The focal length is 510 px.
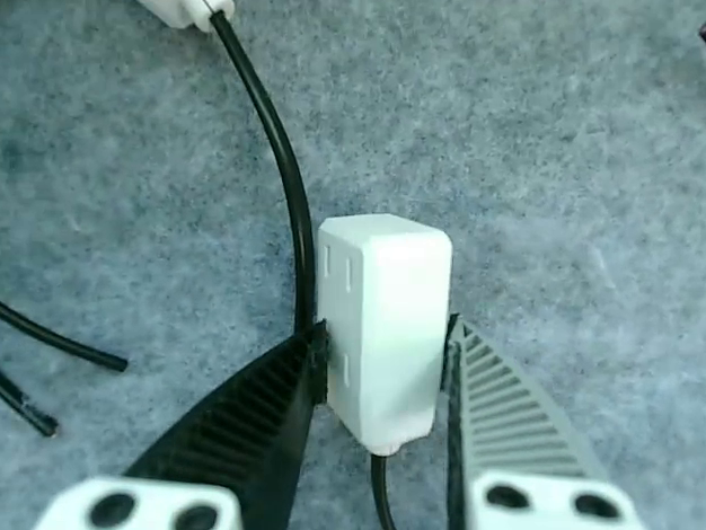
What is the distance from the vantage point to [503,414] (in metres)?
0.091

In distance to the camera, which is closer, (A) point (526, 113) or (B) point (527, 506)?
(B) point (527, 506)

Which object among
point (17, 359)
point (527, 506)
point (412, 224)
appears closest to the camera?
point (527, 506)

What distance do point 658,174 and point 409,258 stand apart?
0.238 ft

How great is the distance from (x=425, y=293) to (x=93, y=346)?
8.7 cm

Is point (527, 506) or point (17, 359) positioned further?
point (17, 359)

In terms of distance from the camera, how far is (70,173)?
4.97 inches

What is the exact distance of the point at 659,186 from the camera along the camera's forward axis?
12.8cm

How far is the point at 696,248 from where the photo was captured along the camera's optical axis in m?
0.130

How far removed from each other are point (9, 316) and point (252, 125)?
0.076m

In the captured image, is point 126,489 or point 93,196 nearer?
point 126,489

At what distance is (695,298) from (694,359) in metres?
0.016

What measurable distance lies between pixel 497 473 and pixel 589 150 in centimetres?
8.7

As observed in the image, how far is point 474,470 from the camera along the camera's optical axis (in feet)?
0.258

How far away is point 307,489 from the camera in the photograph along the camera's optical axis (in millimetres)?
137

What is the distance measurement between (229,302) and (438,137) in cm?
6.7

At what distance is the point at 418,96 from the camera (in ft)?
0.413

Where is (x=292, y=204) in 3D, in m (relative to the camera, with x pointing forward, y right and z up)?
(0.123, -0.015, 0.015)

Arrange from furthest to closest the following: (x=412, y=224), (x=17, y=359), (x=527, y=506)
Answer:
1. (x=17, y=359)
2. (x=412, y=224)
3. (x=527, y=506)

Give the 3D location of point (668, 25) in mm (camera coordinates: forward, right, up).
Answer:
(124, 77, 59)

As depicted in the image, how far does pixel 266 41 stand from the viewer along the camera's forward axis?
0.407 ft

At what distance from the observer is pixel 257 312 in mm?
131

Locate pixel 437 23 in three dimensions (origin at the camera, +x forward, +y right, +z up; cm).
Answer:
(12.4, 2.0, 5.9)
